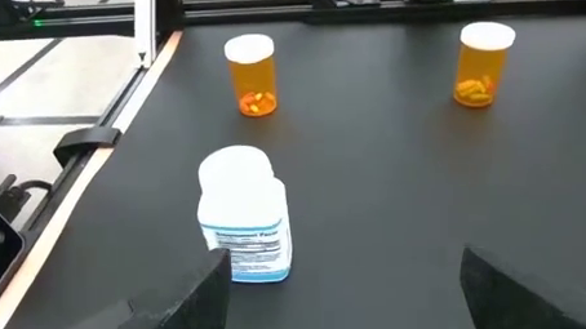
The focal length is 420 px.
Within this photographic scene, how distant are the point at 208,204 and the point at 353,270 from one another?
0.11 metres

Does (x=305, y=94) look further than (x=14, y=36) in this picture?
No

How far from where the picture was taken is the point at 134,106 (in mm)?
457

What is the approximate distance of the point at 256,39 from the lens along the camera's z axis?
404mm

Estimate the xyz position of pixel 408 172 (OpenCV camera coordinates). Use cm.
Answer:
(9.5, 0.7, 34.2)

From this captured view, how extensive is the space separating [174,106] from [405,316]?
31.9cm

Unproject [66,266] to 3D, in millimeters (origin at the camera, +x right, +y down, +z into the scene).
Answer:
(-160, 72, 294)

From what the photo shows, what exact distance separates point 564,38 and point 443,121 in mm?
241

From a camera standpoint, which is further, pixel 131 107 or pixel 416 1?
pixel 416 1

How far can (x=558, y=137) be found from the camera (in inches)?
14.16

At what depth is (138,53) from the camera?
536 mm

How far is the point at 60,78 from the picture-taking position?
2.34 meters

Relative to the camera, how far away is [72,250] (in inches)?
12.03

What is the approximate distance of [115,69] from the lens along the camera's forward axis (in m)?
2.37

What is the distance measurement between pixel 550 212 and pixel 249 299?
224 millimetres

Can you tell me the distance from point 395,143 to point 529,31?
0.29m

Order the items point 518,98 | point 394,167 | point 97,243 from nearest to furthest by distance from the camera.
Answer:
1. point 97,243
2. point 394,167
3. point 518,98

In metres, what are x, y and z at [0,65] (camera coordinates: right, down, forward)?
(-1.693, -0.572, 2.500)

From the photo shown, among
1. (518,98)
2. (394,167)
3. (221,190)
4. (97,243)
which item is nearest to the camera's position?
(221,190)

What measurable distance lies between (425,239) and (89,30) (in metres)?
0.57

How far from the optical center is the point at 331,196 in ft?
1.07

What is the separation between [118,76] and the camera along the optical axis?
7.517 ft

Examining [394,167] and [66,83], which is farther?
[66,83]
